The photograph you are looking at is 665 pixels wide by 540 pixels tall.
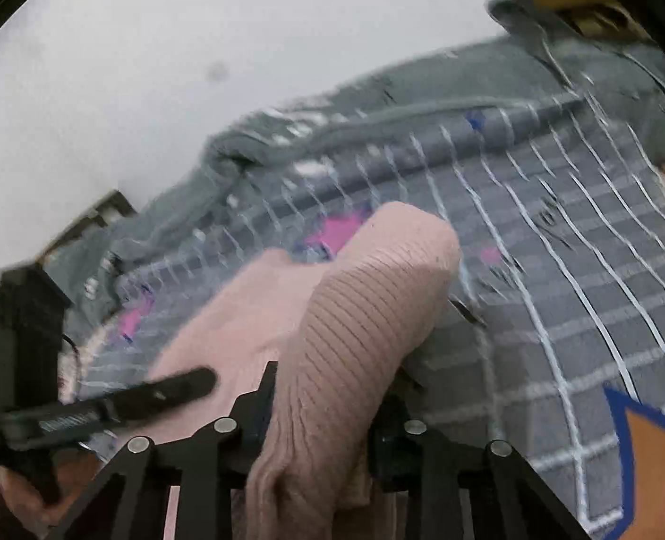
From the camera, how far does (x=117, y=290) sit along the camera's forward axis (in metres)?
0.574

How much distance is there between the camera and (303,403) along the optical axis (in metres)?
0.073

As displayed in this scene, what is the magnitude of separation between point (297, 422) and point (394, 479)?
3.1 cm

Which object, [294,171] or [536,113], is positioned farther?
[294,171]

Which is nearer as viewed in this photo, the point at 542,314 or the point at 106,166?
the point at 542,314

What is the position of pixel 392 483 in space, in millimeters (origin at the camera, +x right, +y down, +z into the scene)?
(17, 56, 61)

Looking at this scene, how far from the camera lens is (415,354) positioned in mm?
179

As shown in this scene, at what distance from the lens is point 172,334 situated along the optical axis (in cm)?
38.4

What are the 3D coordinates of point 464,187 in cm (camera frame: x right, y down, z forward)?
(16.2, -10.4, 32.2)

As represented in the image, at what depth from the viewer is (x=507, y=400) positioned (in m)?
0.119

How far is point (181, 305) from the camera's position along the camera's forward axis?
1.463 feet

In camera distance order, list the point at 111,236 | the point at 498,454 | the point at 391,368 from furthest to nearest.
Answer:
1. the point at 111,236
2. the point at 391,368
3. the point at 498,454

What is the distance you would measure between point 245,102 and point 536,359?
36.68 inches

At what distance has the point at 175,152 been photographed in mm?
911

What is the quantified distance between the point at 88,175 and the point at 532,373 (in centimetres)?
153.5

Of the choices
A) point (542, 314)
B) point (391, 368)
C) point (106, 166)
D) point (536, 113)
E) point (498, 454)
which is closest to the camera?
point (498, 454)

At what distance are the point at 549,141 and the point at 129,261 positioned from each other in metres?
0.858

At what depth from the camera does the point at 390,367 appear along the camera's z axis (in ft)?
0.280

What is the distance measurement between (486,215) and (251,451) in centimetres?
28.9

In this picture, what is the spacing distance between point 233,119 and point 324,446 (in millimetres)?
964

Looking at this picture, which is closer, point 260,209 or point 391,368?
point 391,368

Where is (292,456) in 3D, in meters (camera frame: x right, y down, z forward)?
(-0.010, 0.049, 0.065)

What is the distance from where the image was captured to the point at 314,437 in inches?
2.70
